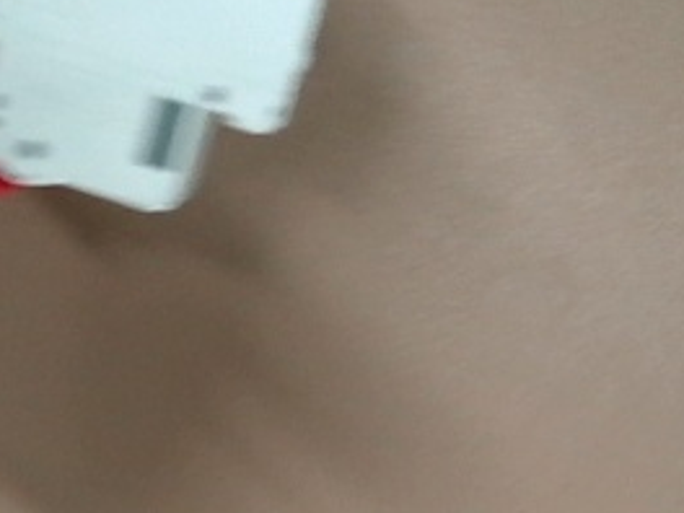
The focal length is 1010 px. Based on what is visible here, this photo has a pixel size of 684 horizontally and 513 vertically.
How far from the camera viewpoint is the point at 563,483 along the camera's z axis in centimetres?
25.4

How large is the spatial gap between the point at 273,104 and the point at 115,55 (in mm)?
33

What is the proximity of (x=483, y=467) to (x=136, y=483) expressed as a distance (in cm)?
8.9

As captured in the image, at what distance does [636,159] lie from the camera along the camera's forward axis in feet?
0.80

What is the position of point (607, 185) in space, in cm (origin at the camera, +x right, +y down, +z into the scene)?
(6.1, -1.6, 24.4)

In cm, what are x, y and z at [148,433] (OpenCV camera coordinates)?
(-4.9, 4.5, 25.1)

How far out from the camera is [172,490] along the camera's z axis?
253mm

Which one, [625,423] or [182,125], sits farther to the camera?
[625,423]

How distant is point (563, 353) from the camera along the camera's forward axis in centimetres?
24.9

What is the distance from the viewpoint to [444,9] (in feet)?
0.78

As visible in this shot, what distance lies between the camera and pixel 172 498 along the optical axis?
25.3 centimetres

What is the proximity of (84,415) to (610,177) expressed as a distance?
14.1cm

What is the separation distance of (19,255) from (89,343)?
0.091ft

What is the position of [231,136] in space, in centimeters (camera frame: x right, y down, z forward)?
(-2.6, -2.8, 24.0)

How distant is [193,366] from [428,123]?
8.2 cm

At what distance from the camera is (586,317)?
0.25 meters

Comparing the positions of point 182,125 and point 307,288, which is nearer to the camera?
point 182,125

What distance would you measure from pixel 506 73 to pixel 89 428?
0.437ft

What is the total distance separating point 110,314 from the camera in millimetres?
246

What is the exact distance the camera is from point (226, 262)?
0.803 ft
